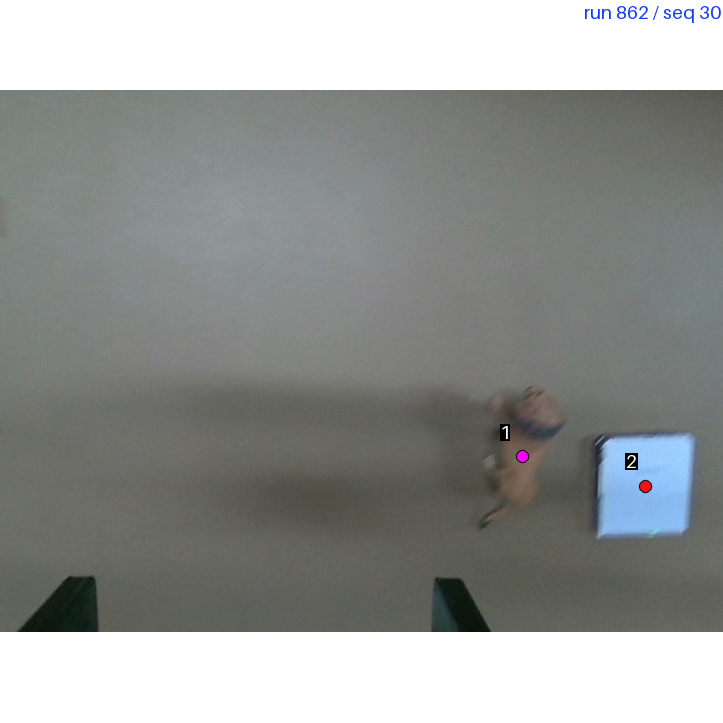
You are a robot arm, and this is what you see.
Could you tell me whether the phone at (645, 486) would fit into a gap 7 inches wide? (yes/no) Yes
